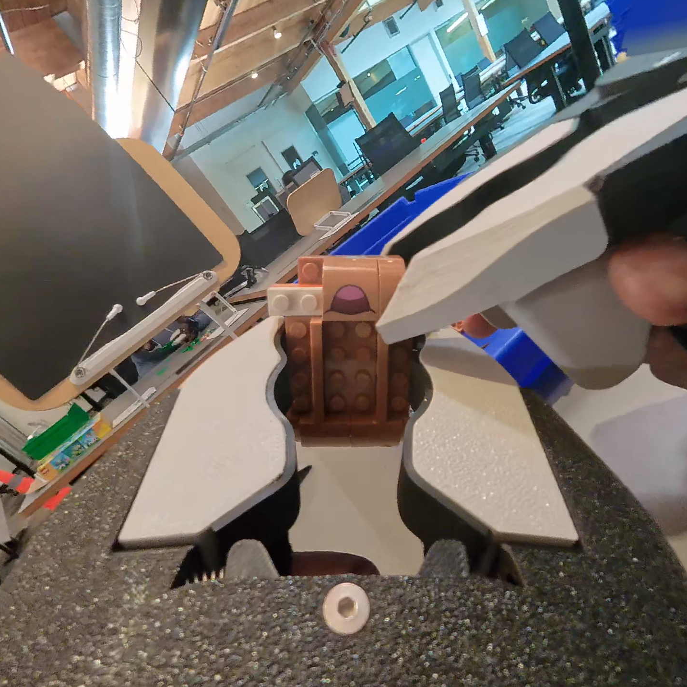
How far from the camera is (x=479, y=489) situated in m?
0.07

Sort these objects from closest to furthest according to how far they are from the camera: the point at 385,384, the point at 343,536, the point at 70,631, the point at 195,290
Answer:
the point at 70,631 < the point at 385,384 < the point at 343,536 < the point at 195,290

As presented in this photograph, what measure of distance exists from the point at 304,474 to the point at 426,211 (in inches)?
9.90

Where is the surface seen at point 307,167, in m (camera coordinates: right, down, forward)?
(-0.247, -1.209, 2.690)

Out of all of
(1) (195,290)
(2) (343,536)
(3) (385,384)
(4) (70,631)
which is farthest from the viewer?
(1) (195,290)

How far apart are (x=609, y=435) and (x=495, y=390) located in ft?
0.49

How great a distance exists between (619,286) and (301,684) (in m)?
0.10

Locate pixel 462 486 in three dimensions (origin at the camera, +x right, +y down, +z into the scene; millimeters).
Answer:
(21, 26, 69)

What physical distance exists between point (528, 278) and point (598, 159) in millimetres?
29

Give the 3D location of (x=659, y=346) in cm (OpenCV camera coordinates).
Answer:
(10.2, 0.1, 12.2)

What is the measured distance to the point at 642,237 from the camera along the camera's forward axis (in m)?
0.08

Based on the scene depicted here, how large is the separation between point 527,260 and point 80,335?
1.748 feet

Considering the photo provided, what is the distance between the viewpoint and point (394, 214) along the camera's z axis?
0.49 metres

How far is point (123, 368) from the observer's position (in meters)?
2.04

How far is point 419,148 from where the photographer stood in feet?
9.61

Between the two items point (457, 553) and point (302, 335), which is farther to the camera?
point (302, 335)

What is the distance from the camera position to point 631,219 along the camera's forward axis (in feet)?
0.26

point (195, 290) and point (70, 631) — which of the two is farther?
point (195, 290)

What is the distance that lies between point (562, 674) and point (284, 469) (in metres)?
0.05

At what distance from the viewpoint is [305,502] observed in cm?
29.3

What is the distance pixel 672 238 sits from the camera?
82mm

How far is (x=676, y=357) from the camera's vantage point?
0.402 ft

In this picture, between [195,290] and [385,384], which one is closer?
[385,384]
